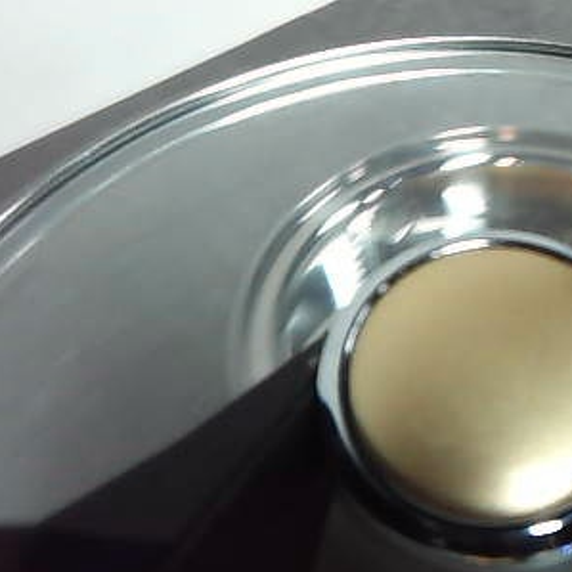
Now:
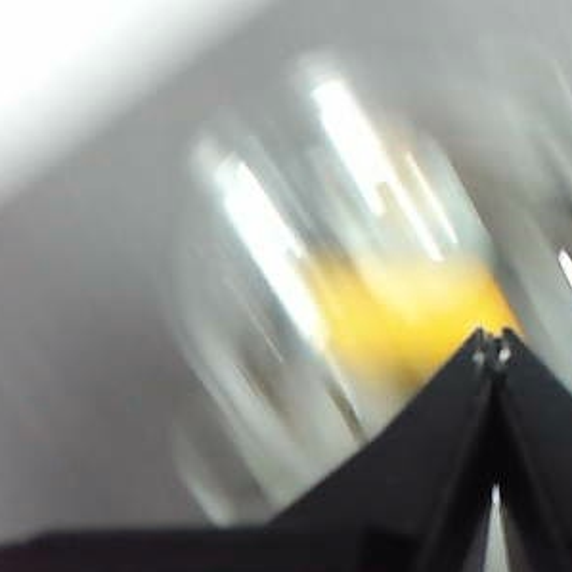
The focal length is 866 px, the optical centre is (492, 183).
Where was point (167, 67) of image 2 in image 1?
[255, 37]
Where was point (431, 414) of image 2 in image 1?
on the gripper
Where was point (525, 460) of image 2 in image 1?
on the gripper
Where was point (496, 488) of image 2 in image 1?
on the gripper
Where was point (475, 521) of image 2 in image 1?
on the gripper
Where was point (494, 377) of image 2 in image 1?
on the gripper
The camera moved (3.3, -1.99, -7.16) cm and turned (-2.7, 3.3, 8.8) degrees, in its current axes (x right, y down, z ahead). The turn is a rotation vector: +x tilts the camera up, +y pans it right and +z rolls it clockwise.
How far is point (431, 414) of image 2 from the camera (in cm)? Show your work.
Match in image 1: it moves with the camera, so can't triangulate
Depth ≈ 10.1 cm
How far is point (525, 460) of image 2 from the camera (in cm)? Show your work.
Match in image 1: it moves with the camera, so can't triangulate
Depth ≈ 9.2 cm
